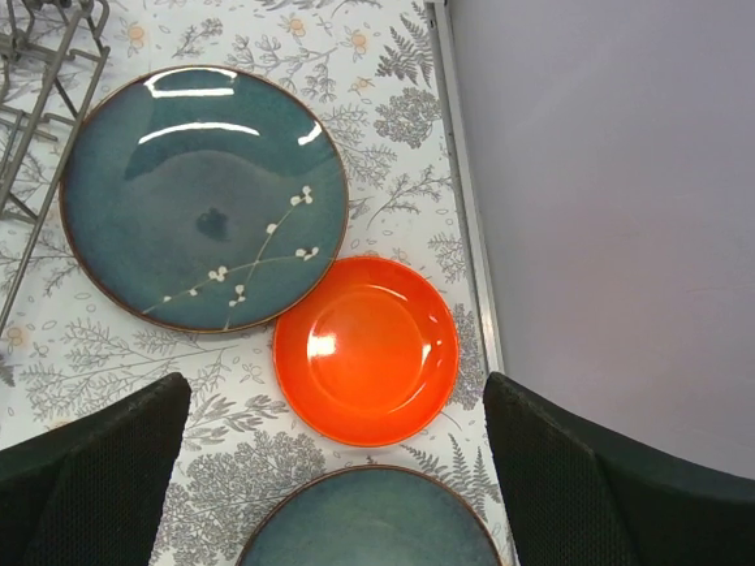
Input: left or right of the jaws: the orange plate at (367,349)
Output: Right.
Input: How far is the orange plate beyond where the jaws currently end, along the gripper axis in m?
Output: Approximately 0.169 meters.
